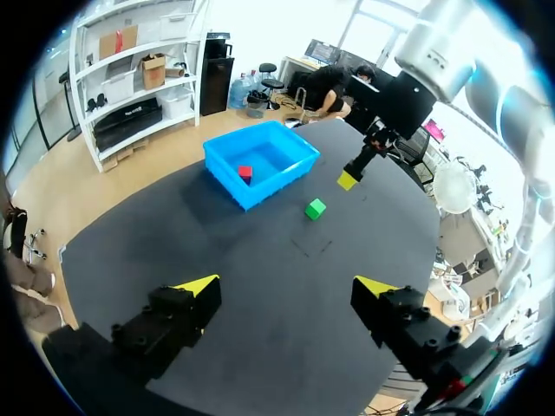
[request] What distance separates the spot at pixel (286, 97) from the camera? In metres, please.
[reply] roughly 2.436 m
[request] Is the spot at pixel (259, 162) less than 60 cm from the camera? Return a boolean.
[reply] true
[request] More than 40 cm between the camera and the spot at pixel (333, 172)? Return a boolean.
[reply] true
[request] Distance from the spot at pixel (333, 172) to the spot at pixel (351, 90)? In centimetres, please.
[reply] roughly 33.9 cm
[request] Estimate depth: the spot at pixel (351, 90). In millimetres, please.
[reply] roughly 187 mm
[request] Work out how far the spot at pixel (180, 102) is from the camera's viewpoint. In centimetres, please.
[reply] roughly 123.7 cm
